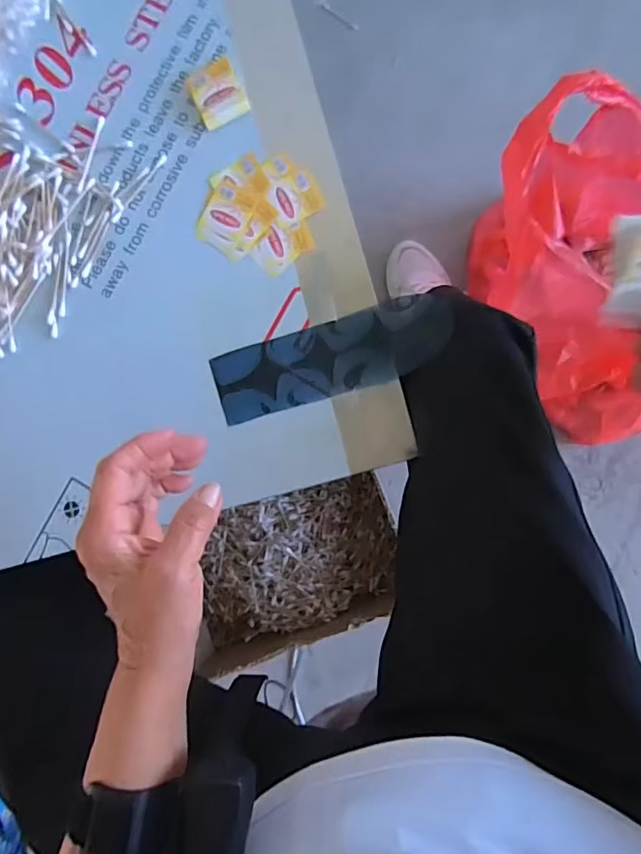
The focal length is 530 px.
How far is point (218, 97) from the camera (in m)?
0.443
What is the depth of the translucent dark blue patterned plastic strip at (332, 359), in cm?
42.6
